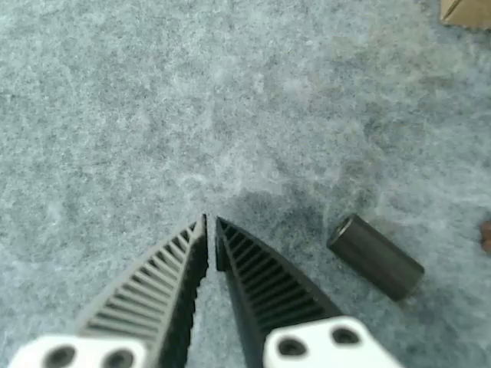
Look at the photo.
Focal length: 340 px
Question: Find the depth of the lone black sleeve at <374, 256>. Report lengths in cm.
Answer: Depth: 12.5 centimetres.

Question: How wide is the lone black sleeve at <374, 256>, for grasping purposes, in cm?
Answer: I'd estimate 1.6 centimetres.

